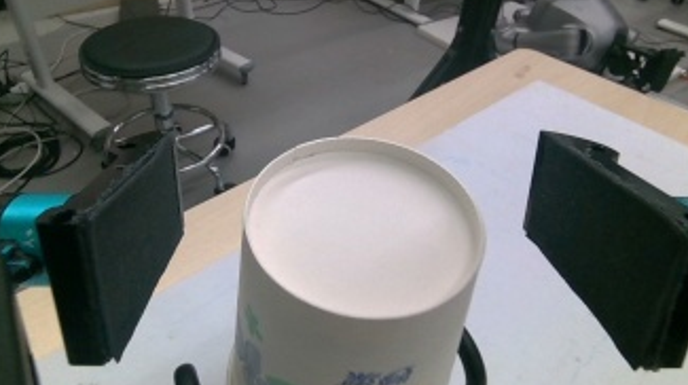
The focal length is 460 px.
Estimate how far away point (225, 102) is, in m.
1.649
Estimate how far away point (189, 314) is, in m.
0.293
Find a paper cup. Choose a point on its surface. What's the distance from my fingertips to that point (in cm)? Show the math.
Where the fingertips would meet: pixel (355, 177), depth: about 11.2 cm
Paper cup: pixel (365, 240), depth: about 9.9 cm
Forward = object depth - fingertip depth = 9.9 - 11.2 = -1.3 cm
Right of the fingertips: about 0.1 cm
Down from the fingertips: about 1.3 cm
Distance = sqrt(forward^2 + right^2 + down^2) = sqrt((-1.3)^2 + 0.1^2 + 1.3^2) = 1.8 cm
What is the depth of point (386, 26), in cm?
224.0
